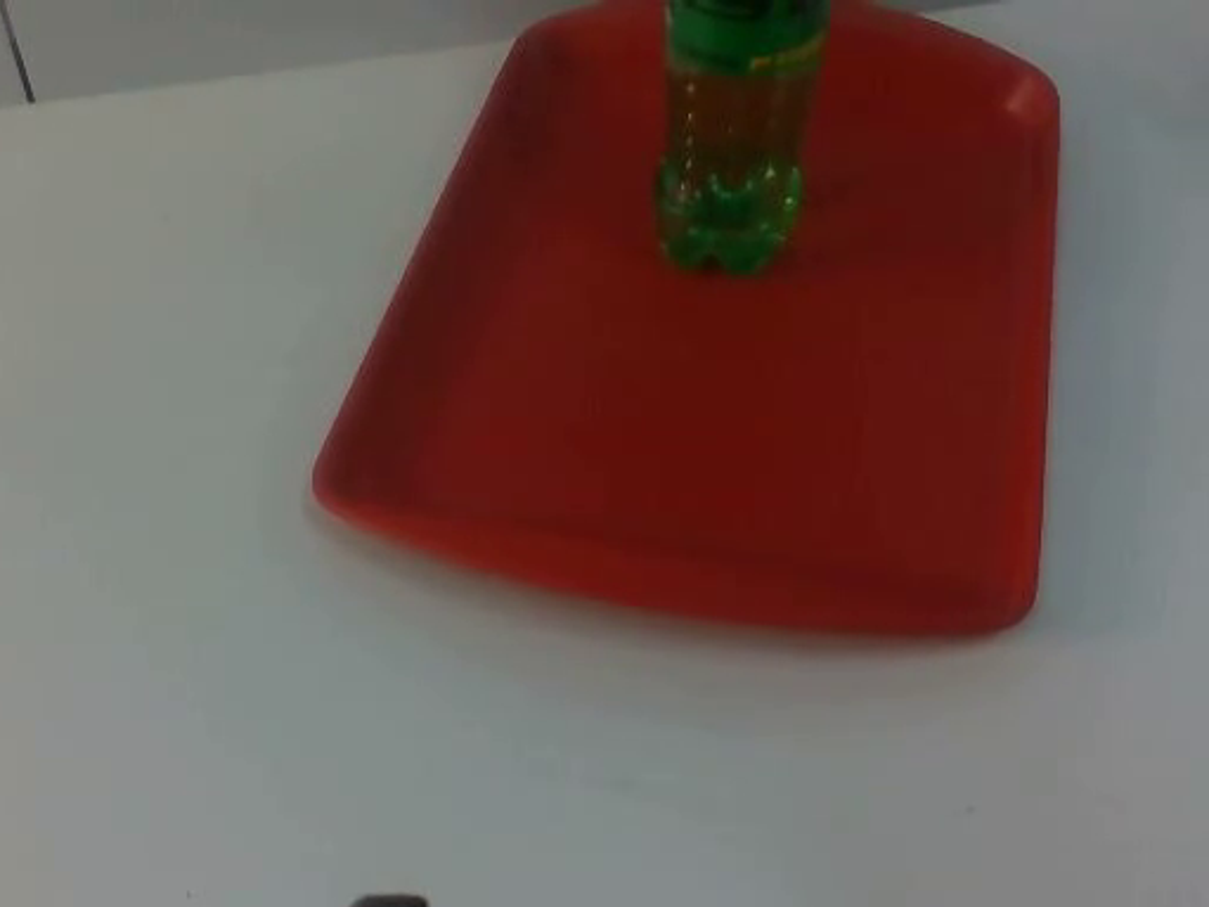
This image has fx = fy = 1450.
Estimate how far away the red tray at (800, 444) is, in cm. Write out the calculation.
Physical size ≈ 25.6 cm
Edge pixels: (400, 285), (1049, 332)
Size in the image = sqrt((1049 - 400)^2 + (332 - 285)^2) = 651 px
Depth = focal length * physical size / size in the image = 1450 * 25.6 / 651 = 57.0 cm
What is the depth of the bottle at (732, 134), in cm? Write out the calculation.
Physical size ≈ 5.1 cm
Edge pixels: (668, 131), (801, 138)
Size in the image = sqrt((801 - 668)^2 + (138 - 131)^2) = 133 px
Depth = focal length * physical size / size in the image = 1450 * 5.1 / 133 = 55.6 cm
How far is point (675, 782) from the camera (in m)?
0.456
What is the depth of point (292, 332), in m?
0.601
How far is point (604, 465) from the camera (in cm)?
54.1
